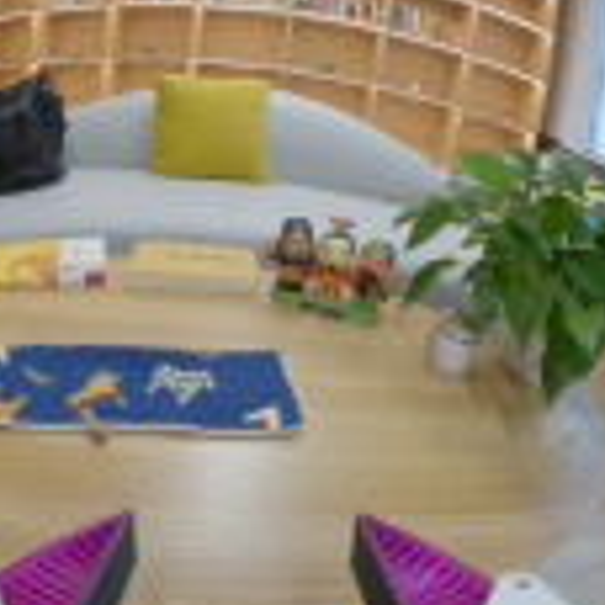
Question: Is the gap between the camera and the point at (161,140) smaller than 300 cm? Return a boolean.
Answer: True

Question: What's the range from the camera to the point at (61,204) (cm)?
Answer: 110.3 cm from the camera.

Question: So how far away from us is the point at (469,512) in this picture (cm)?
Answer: About 41.8 cm.

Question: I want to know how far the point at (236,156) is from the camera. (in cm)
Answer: The depth is 150.3 cm.

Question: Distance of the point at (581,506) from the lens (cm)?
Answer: The depth is 44.1 cm.

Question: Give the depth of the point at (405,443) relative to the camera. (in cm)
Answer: Its depth is about 49.4 cm.

